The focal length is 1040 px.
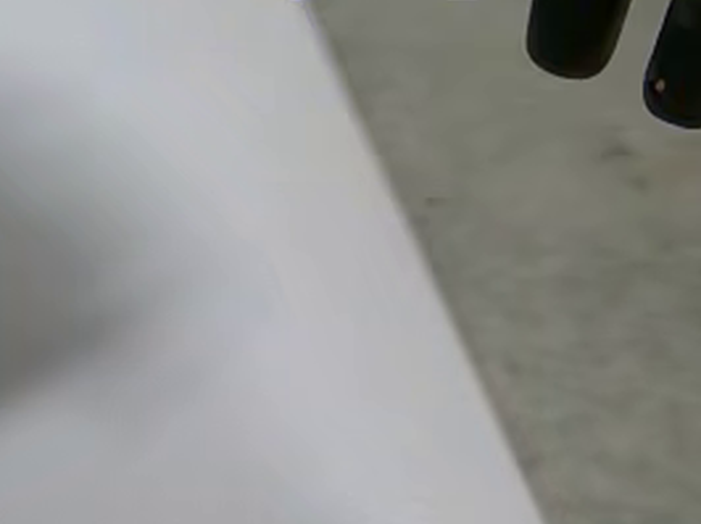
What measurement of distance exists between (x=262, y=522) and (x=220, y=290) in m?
0.075

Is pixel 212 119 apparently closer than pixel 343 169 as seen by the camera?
Yes

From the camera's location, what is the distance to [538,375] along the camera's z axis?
542mm

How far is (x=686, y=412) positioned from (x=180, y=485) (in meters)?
0.334

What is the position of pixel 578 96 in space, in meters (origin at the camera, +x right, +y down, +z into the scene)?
(0.105, -0.076, 0.503)

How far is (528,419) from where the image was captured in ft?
1.802

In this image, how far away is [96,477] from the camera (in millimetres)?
237

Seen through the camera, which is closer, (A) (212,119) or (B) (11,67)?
(B) (11,67)

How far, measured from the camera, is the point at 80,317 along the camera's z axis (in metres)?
0.256

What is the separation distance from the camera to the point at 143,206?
12.01 inches

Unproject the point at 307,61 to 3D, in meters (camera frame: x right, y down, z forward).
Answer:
(-0.021, -0.093, 0.497)

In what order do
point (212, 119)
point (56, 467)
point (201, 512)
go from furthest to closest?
point (212, 119) → point (201, 512) → point (56, 467)

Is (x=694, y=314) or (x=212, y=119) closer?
(x=212, y=119)

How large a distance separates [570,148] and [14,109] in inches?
12.21

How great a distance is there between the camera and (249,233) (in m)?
0.365

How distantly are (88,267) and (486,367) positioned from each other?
31.8cm

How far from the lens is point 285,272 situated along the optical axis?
38.0 centimetres

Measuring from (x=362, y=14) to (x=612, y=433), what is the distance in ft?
0.803

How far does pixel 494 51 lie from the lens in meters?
0.509

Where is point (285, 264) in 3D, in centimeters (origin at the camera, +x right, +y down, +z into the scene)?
(-2.4, 0.1, 38.3)

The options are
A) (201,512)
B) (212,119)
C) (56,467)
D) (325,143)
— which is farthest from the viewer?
(325,143)

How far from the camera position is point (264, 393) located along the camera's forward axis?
1.077 ft

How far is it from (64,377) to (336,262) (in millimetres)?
200
